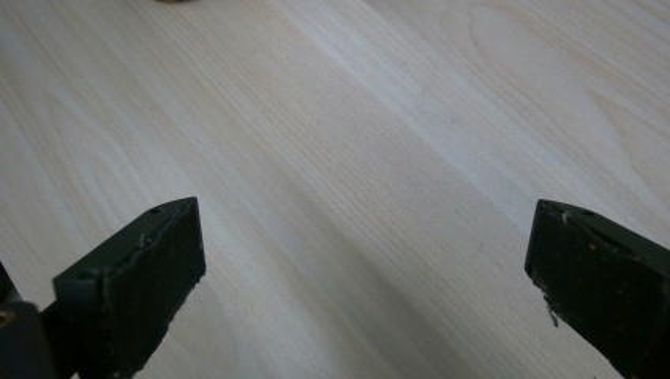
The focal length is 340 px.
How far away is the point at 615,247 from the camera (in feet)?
0.221

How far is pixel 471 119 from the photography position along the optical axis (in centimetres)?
15.9

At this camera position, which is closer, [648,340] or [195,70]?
[648,340]

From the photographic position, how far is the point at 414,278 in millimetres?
145

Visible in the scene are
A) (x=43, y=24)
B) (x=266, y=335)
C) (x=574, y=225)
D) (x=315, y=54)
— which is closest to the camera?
(x=574, y=225)

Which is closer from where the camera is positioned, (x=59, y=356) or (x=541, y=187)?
(x=59, y=356)

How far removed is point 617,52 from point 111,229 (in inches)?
9.98

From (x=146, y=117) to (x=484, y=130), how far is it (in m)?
0.168

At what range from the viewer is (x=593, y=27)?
0.163 m

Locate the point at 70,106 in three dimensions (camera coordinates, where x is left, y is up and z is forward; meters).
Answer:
(0.143, 0.045, 0.185)

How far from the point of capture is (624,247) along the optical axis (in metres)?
0.066

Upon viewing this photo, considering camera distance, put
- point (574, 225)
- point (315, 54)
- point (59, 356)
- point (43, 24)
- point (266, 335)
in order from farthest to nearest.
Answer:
point (43, 24) → point (315, 54) → point (266, 335) → point (574, 225) → point (59, 356)

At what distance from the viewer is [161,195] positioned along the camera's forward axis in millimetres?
166

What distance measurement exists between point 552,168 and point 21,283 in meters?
0.252

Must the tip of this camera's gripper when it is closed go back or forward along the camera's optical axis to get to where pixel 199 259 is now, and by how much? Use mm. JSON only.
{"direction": "back", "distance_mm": 38}

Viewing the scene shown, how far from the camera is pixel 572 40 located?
0.163m

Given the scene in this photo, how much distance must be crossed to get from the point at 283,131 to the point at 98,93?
107mm

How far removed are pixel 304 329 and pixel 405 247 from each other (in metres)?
0.055

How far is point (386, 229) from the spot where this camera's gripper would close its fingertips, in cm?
4.3

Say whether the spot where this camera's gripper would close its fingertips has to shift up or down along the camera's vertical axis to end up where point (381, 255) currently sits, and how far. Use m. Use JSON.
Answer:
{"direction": "down", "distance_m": 0.022}

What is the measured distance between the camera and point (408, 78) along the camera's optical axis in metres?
0.168

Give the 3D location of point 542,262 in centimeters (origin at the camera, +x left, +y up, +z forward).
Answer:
(-5.3, -1.9, 8.6)

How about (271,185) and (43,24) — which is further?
(43,24)

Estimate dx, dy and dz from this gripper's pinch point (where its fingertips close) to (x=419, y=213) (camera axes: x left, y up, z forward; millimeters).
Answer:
(-29, -4, 39)

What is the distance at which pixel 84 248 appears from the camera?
6.45 inches

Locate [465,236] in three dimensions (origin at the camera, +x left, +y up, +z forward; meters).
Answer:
(-0.056, -0.020, 0.147)

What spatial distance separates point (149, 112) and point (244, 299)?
4.28 inches
